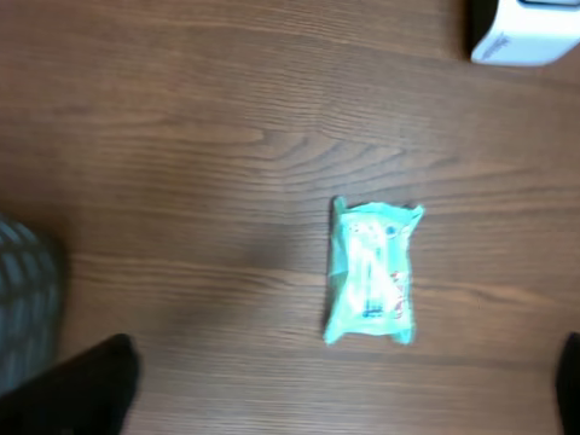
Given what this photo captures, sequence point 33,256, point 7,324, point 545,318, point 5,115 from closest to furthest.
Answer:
point 7,324, point 33,256, point 5,115, point 545,318

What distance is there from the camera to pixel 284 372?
0.36m

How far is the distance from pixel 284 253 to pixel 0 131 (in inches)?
10.03

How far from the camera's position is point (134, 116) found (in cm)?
34.7

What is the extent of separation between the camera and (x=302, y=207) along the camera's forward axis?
1.168 feet

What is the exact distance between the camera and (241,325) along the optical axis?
1.165ft

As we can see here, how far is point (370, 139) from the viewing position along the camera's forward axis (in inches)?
14.10

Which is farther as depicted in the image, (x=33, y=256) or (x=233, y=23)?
(x=233, y=23)

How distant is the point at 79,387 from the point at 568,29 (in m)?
0.40

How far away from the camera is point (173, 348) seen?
35.2cm

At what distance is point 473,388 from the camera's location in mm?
369

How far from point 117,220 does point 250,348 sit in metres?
0.16

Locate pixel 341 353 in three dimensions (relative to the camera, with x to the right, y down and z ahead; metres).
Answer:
(0.048, 0.126, 0.361)

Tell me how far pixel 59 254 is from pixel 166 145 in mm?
124

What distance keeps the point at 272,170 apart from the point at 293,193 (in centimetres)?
2.7

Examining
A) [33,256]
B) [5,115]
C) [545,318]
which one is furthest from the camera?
[545,318]

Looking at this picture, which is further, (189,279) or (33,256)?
(189,279)

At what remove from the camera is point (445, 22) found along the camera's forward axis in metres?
0.36

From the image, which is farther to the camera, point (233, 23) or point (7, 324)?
point (233, 23)

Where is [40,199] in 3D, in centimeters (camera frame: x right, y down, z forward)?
(-20.7, -1.5, 34.4)

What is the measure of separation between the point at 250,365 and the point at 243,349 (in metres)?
0.02

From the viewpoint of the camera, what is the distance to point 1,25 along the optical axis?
1.117 ft

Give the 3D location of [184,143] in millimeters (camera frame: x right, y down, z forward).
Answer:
(-91, -65, 350)
